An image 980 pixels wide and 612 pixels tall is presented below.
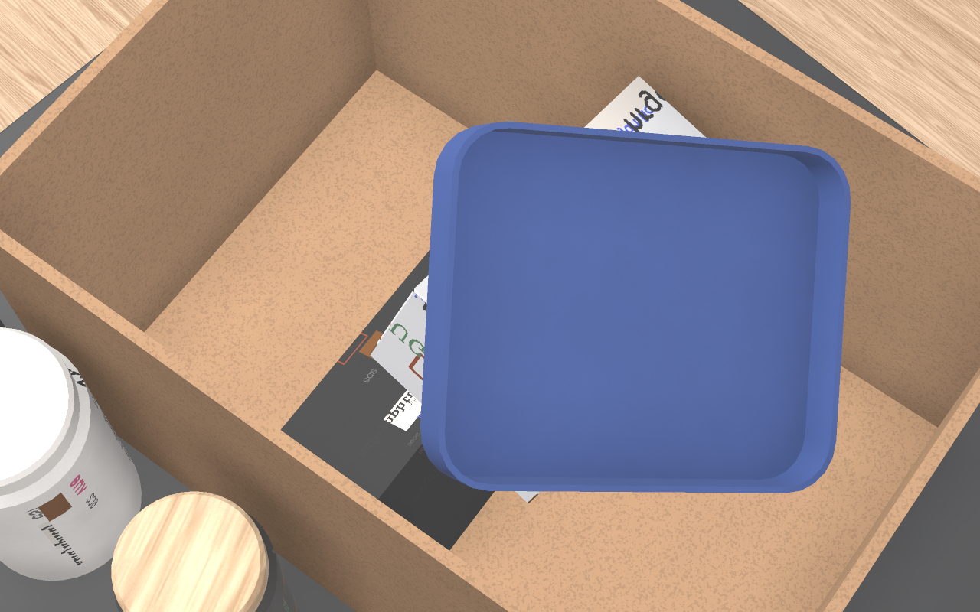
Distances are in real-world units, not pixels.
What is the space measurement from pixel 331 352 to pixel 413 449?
0.446 feet

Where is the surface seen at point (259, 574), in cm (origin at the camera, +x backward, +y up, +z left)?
(-71.6, -11.3, 9.7)

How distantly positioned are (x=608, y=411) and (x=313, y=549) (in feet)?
0.577

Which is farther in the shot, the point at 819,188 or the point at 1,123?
the point at 1,123

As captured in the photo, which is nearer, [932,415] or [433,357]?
[433,357]

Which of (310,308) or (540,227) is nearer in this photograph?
(540,227)

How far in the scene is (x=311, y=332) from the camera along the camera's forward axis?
0.904 m

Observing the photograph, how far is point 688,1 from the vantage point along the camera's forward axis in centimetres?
99.3

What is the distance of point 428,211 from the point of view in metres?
0.934

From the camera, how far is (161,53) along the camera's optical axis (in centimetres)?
75.3

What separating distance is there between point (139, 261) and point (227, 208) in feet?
0.233

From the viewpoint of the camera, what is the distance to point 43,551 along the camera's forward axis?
801mm

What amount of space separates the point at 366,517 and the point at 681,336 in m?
0.149

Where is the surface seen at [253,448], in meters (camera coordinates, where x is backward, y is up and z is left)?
(-0.684, -0.058, 0.095)

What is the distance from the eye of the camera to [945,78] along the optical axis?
196.5 cm

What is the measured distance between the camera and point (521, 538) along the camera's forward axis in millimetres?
858

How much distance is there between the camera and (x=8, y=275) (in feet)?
2.364
